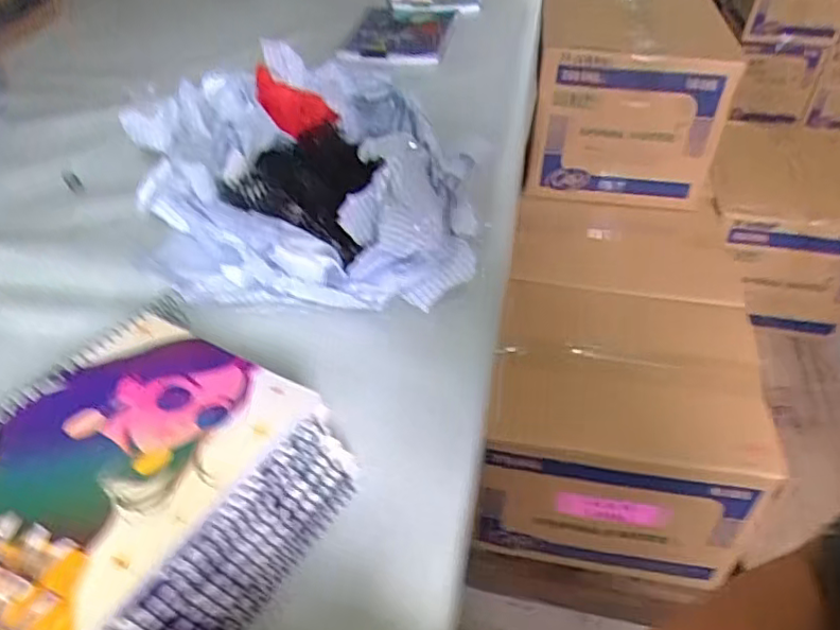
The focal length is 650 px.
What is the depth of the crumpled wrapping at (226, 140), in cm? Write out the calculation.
Endpoints: (137, 205), (471, 205)
True span ≈ 30.6 cm
Span in pixels = 471 − 137 = 334 px
Distance = focal length × true span ÷ span in pixels = 650 × 30.6 ÷ 334 = 59.6 cm
